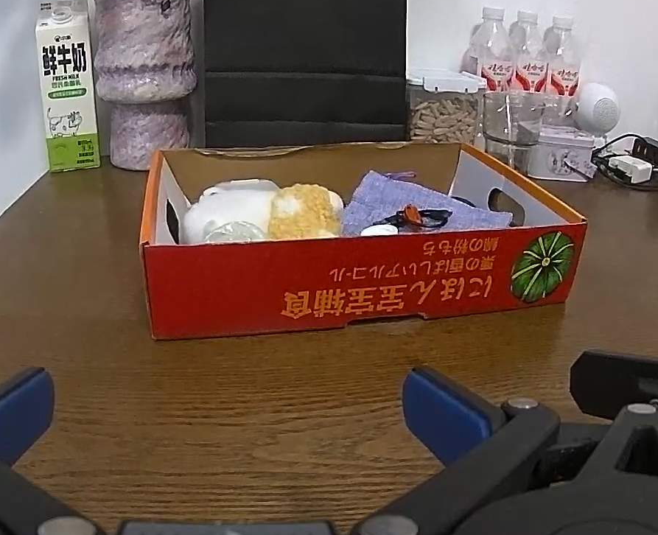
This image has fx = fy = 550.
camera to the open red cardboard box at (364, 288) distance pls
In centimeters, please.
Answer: 37.2
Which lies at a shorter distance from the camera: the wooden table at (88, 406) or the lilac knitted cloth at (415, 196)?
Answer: wooden table
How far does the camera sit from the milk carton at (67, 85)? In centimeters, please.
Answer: 63.7
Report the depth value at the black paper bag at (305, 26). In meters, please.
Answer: 0.635
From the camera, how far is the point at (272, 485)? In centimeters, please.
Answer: 25.8
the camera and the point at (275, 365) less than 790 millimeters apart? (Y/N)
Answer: Y.
